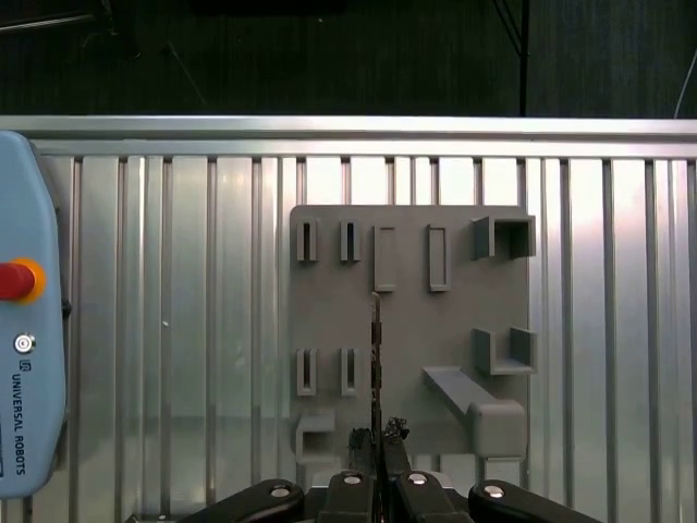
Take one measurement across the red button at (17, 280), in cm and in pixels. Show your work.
Real span ≈ 2.7 cm
Edge pixels: (17, 264), (17, 300)
Apparent span = 300 − 264 = 36 px
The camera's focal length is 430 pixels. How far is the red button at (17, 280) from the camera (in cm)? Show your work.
Depth = focal length × real span / apparent span = 430 × 2.7 / 36 = 32.2 cm
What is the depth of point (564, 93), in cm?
121.8
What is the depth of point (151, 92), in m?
1.187
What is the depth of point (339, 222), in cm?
37.4
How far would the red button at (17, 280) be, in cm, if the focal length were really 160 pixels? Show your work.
Depth = focal length × real span / apparent span = 160 × 2.7 / 36 = 12.0 cm
